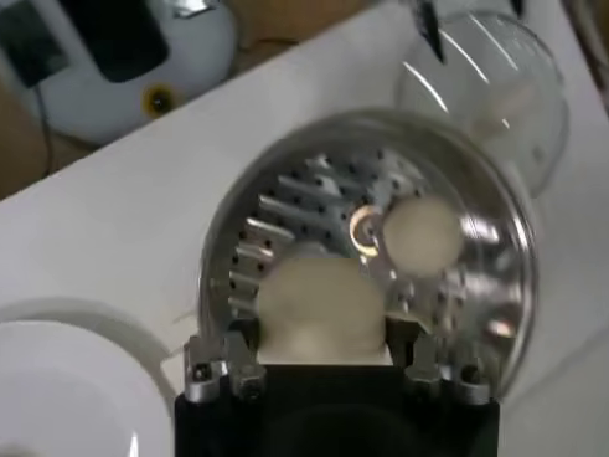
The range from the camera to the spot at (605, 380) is 569mm.
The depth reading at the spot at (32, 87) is 901mm.
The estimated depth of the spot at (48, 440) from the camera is 461mm.
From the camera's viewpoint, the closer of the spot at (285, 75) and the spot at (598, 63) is the spot at (285, 75).
